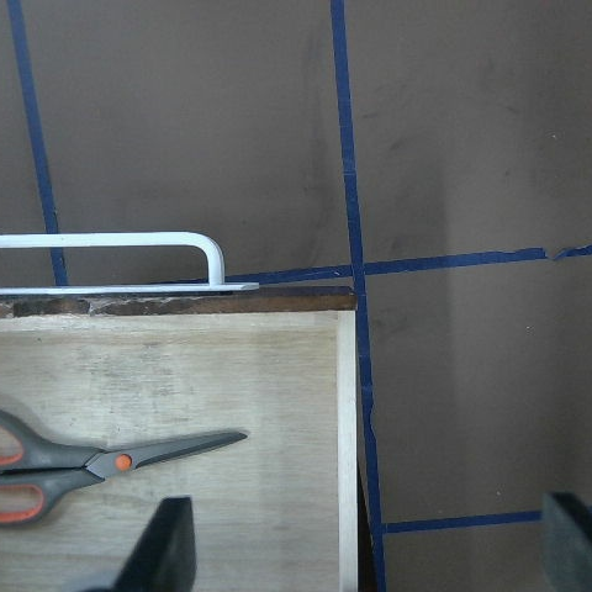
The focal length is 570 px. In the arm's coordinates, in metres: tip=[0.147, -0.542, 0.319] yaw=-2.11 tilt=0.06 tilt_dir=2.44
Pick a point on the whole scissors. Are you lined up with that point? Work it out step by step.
Whole scissors: pixel (70, 463)
Where the gripper would land: (345, 356)
Gap right in the image: about -0.172 m
Gap up in the image: about -0.073 m
Image right, in the arm's axes = (cos(yaw), sin(yaw)) = (cos(-2.11), sin(-2.11)) = (-0.513, -0.858)
Image up, in the arm's axes = (-sin(yaw), cos(yaw)) = (0.858, -0.513)
Move = gap right * image right + gap up * image up = -0.172 * (-0.513, -0.858) + (-0.073) * (0.858, -0.513) = (0.026, 0.185) m
New position = tip + move = (0.147, -0.542) + (0.026, 0.185) = (0.173, -0.357) m
Length of the move = sqrt(0.026^2 + 0.185^2) = 0.187 m
Lined up (within 0.02 m)? 0.187 >= 0.02, so no
